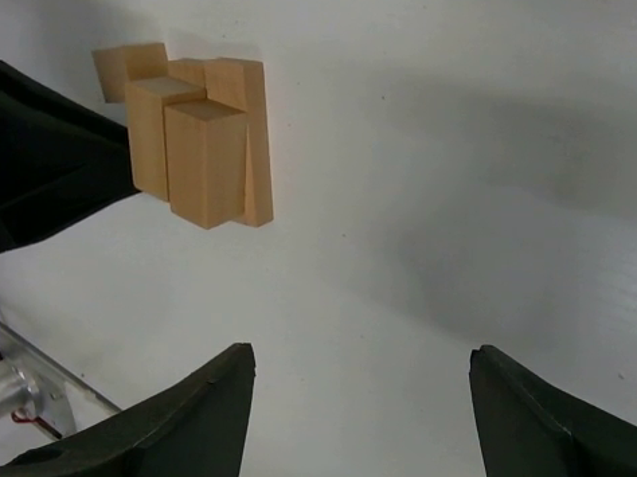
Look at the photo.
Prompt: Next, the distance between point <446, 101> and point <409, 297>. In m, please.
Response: My estimate is 0.087m.

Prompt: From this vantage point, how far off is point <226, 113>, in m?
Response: Close to 0.233m.

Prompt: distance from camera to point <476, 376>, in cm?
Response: Around 13.5cm.

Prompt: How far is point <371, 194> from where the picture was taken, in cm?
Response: Somewhere near 22.7cm.

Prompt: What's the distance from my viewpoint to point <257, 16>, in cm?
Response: Maybe 23.3cm.

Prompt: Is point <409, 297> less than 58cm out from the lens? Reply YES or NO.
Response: YES.

